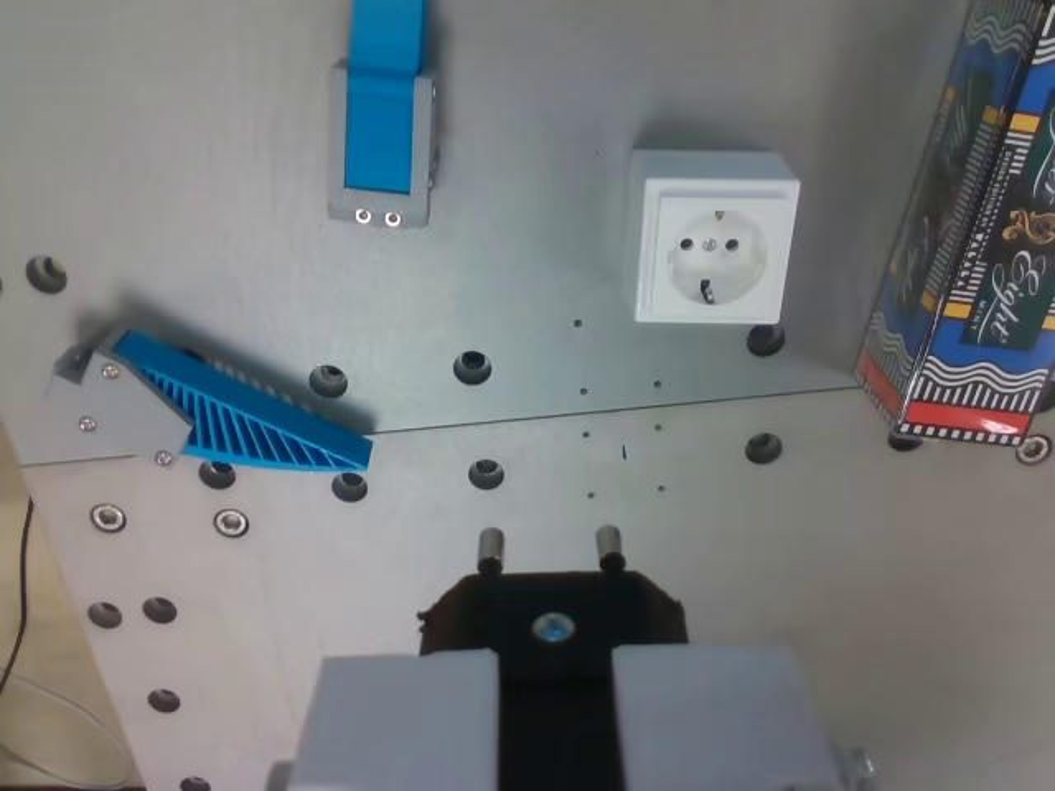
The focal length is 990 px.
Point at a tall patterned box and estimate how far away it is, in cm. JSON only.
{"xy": [958, 353], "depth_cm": 41.2}
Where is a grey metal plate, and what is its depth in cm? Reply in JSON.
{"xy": [162, 124], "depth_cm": 42.6}
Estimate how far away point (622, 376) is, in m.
0.484
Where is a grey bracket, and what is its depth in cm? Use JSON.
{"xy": [365, 206], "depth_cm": 40.3}
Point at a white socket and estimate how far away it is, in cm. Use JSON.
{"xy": [712, 213], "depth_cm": 40.3}
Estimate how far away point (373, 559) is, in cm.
53.0
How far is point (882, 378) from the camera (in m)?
0.447
